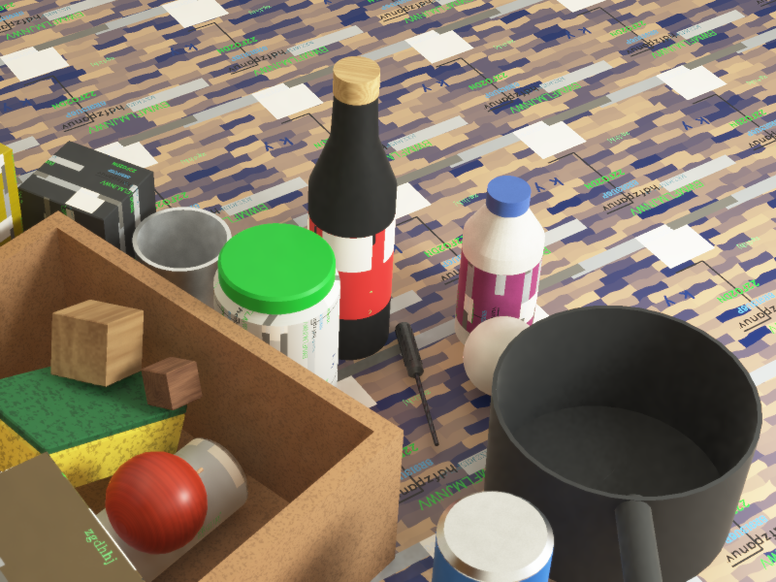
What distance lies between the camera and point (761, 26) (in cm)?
156.4

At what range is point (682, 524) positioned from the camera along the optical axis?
1035mm

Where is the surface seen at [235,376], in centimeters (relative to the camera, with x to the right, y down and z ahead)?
(-9.7, 5.4, 108.1)

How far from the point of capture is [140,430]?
1057mm

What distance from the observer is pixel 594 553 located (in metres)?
1.051

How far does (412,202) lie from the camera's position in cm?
135.7

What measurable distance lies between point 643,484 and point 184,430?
311 millimetres

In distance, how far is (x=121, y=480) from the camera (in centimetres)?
99.3

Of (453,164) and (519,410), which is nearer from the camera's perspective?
(519,410)

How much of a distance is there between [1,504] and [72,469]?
19.3 cm

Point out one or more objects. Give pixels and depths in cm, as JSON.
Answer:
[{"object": "bottle", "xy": [500, 258], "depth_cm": 117.0}, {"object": "block", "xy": [97, 342], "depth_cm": 105.2}]

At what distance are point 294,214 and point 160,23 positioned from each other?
29.1 cm

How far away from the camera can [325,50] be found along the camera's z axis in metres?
1.507

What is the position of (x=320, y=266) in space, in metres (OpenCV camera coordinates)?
(-0.043, -0.016, 1.082)

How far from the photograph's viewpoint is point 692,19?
5.142ft

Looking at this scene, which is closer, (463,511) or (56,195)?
(463,511)

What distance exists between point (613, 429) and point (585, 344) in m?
0.068

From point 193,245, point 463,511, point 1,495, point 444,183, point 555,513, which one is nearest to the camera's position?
point 1,495
